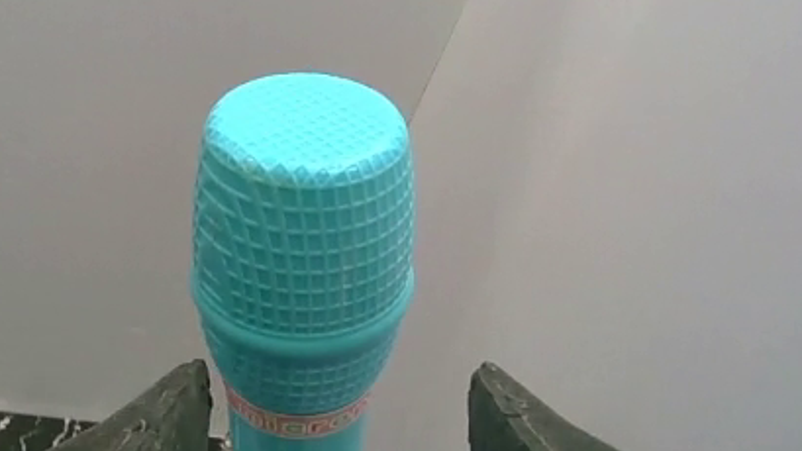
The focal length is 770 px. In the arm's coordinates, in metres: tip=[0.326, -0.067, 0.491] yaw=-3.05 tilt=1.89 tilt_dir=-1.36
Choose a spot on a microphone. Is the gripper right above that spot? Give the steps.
Microphone: pixel (300, 271)
Going straight down, the gripper lands at: (336, 382)
Offset right in the image: about -0.015 m
Offset up in the image: about -0.003 m
Image right, in the arm's axes = (cos(yaw), sin(yaw)) = (cos(-3.05), sin(-3.05)) = (-0.996, -0.091)
Image up, in the arm's axes = (-sin(yaw), cos(yaw)) = (0.091, -0.996)
Move = offset right * image right + offset up * image up = -0.015 * (-0.996, -0.091) + (-0.003) * (0.091, -0.996) = (0.015, 0.004) m
Target = tip + move = (0.326, -0.067) + (0.015, 0.004) = (0.341, -0.063) m
Length of the move = sqrt(0.015^2 + 0.004^2) = 0.016 m
Lined up (within 0.02 m)? 0.016 < 0.02, so yes
